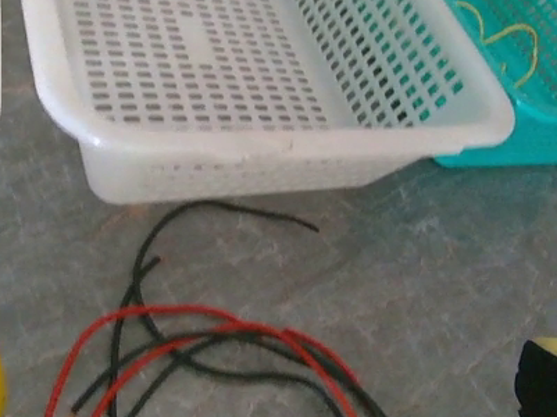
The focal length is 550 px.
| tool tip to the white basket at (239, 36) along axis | 36 cm. |
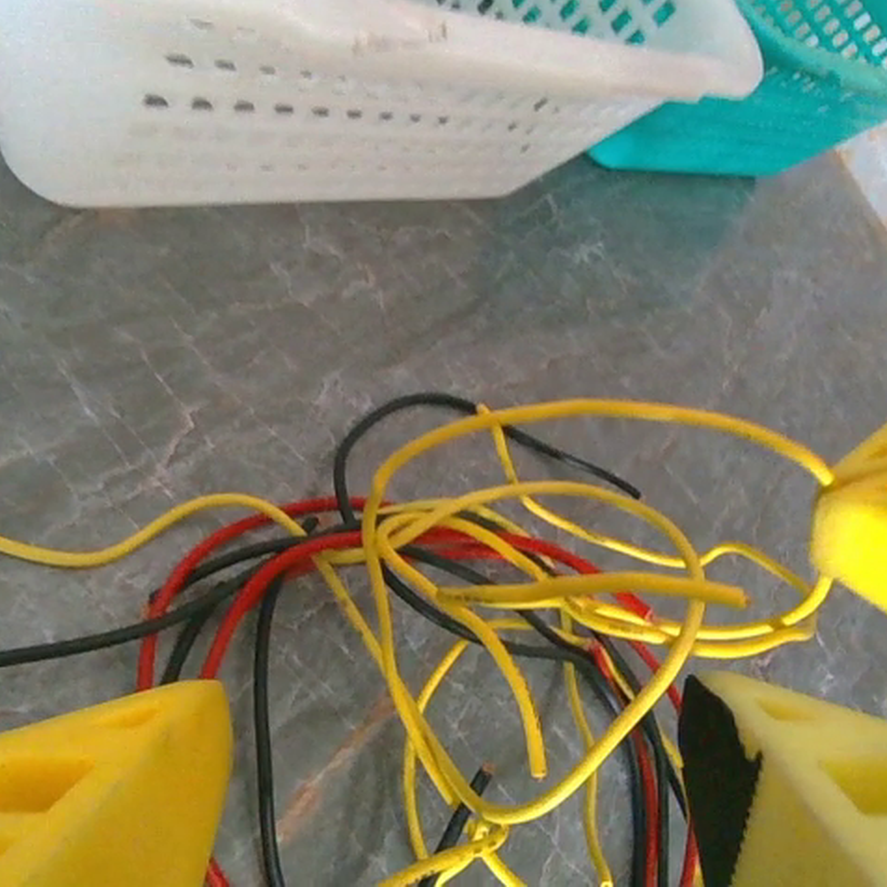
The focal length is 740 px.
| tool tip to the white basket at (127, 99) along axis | 11 cm. |
